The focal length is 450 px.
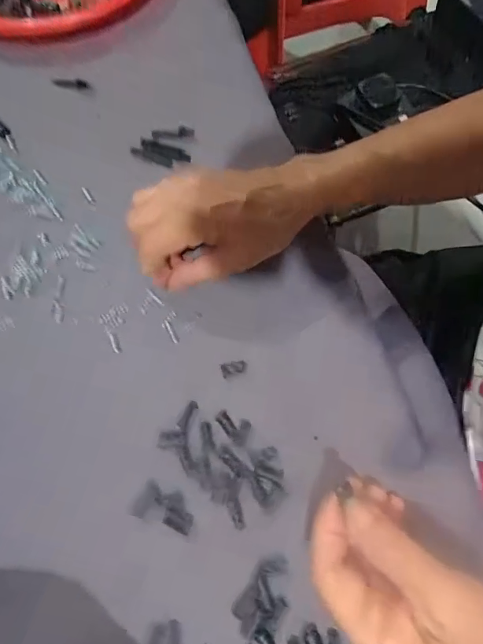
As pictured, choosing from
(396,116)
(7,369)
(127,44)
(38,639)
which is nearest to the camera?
(38,639)

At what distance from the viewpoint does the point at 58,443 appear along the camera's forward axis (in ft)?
0.979

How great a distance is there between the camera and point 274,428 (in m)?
0.292

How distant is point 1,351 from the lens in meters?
0.315

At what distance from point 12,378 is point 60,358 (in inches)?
1.28

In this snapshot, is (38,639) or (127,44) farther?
(127,44)

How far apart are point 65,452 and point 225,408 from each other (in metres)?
0.104

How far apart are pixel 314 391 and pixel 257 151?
197mm

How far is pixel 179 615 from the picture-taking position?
0.859 ft

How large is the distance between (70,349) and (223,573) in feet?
0.567

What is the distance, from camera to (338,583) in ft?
0.716

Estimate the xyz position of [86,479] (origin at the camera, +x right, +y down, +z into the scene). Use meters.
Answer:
(-0.096, 0.098, 0.291)

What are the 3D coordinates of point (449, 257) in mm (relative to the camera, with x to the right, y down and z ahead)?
(213, -66, 449)

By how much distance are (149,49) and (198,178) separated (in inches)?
7.79

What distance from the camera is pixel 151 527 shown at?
0.275 m

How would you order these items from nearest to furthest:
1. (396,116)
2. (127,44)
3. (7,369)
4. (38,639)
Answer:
(38,639) < (7,369) < (127,44) < (396,116)

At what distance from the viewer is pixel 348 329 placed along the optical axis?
31.1 centimetres

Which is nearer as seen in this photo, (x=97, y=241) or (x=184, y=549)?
(x=184, y=549)

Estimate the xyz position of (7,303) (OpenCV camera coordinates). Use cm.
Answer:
(-16.1, -1.3, 32.4)

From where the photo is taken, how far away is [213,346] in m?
0.314

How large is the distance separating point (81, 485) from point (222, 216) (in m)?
0.187

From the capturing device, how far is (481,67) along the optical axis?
1.824 ft
